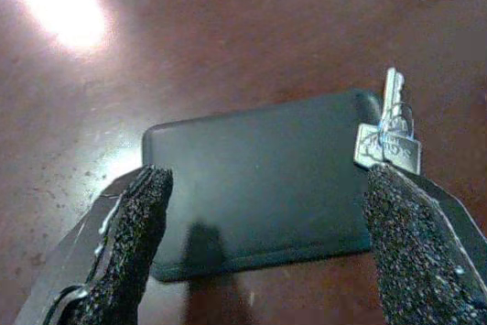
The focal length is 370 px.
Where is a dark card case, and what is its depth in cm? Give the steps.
Location: (269, 188)
Edges: (253, 109), (277, 264)
Size in pixels = √((277 − 253)² + (264 − 109)²) = 157 px
Real size ≈ 6.2 cm
Distance = focal length × real size / size in pixels = 370 × 6.2 / 157 = 14.6 cm
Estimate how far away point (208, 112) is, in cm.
16.3
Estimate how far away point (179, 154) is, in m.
0.153
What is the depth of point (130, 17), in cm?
19.9
